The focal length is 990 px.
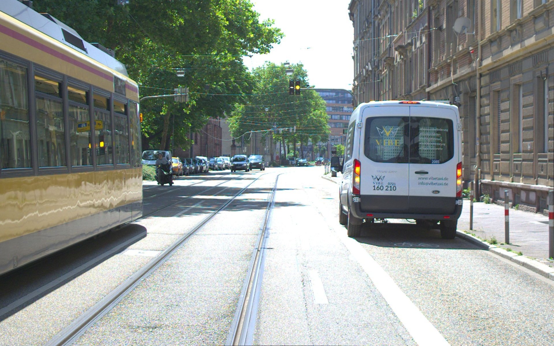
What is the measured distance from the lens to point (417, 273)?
42.8ft

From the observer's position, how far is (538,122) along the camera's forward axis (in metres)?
25.1

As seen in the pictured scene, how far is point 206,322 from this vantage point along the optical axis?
9.25 metres

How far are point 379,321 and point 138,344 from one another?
92.9 inches

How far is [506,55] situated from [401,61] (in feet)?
89.9

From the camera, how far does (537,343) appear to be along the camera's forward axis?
8.28 m

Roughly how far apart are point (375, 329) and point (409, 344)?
0.82 m

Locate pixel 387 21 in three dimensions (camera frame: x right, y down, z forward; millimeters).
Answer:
(7346, -9573, 64454)

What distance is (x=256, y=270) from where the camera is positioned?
13437 mm

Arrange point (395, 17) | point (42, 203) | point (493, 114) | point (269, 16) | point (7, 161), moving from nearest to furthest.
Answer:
point (7, 161) → point (42, 203) → point (493, 114) → point (269, 16) → point (395, 17)

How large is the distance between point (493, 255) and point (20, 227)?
8.27 metres

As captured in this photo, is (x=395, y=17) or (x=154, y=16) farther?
(x=395, y=17)

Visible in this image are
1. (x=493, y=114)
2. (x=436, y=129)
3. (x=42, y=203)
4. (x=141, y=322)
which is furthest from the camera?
(x=493, y=114)

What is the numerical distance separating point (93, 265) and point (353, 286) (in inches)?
156

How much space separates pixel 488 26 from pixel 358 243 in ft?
52.1

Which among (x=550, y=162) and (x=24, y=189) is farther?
(x=550, y=162)

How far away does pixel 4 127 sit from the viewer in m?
10.0

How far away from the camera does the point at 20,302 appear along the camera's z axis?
33.4ft

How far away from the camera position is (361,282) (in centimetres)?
1199

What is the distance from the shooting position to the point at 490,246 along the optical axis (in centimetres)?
1712

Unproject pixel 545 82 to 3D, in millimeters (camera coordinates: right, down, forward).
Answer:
(6740, -2161, 24619)

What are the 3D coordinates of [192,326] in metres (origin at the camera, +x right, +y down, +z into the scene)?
(-0.74, 1.41, 8.93)
